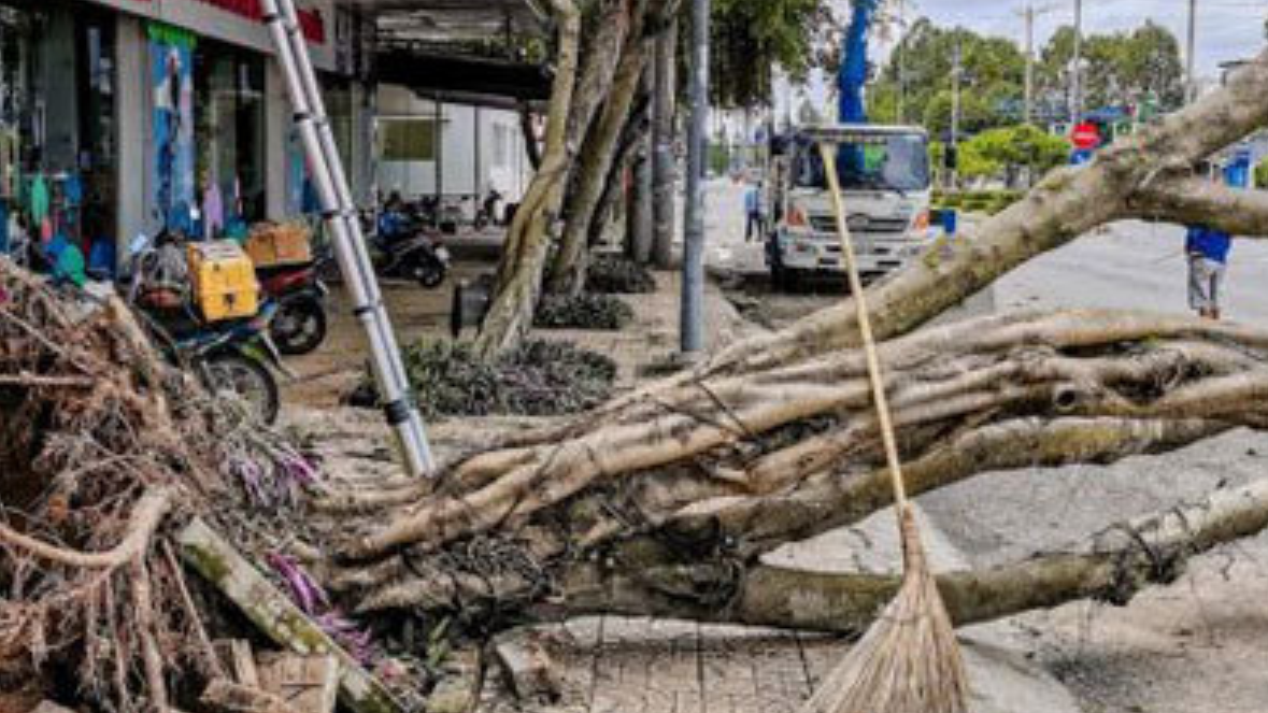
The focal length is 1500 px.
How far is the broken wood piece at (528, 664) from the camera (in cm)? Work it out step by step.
Endpoints: (494, 639), (560, 700)
Physical size: about 26.6 cm
Size in the image = sqrt((560 - 494)^2 + (700 - 639)^2) = 90 px
Distance = focal length * physical size / size in the image = 1500 * 26.6 / 90 = 443.3 cm
